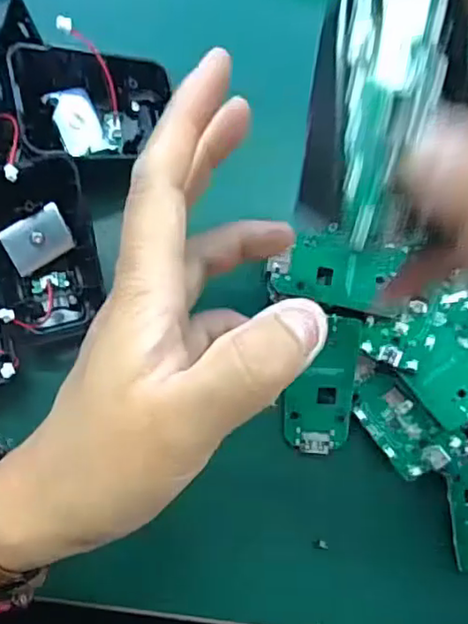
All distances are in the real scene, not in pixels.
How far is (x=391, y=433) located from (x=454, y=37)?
6.12 inches

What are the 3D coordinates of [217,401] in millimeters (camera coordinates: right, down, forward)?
(-5, 24, 147)

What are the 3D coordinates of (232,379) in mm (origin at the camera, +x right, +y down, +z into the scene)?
(-1, 19, 147)

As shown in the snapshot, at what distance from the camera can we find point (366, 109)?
7.19 inches

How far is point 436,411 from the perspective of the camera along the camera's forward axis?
27.0cm

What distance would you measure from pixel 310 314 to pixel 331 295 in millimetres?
122

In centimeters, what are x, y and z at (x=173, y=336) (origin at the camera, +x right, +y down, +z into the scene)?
(-1.9, 0.9, 17.1)

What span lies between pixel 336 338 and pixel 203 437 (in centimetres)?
14.0

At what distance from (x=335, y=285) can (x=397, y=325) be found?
35 millimetres

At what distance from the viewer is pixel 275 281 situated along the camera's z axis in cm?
27.8

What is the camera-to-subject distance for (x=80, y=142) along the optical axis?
257mm

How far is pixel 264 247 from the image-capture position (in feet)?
0.770

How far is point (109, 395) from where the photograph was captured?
0.156 metres

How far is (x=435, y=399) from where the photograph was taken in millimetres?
272

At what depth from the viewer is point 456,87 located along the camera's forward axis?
0.190m

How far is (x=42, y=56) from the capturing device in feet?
0.813
